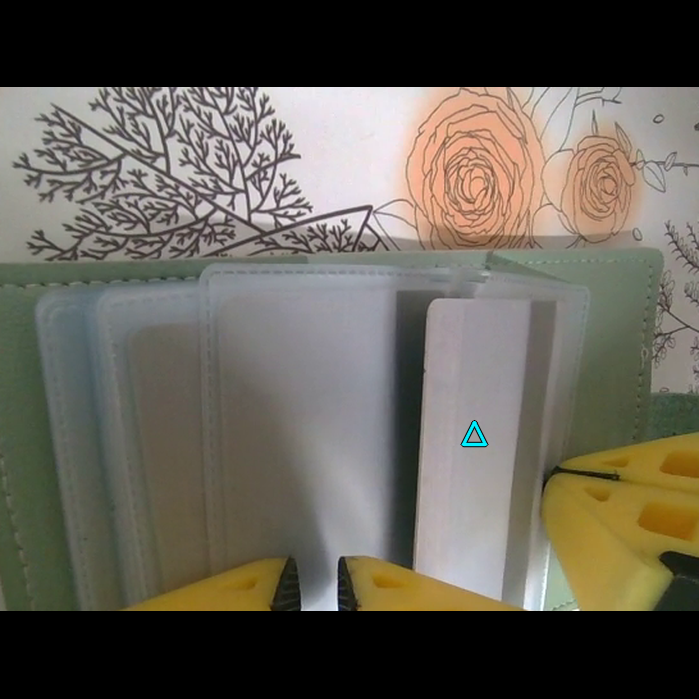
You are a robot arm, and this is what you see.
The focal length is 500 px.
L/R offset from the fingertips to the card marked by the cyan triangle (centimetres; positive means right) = +3.4
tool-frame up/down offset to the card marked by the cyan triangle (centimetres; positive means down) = -1.9
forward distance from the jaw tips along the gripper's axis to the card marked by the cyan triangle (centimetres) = 2.2
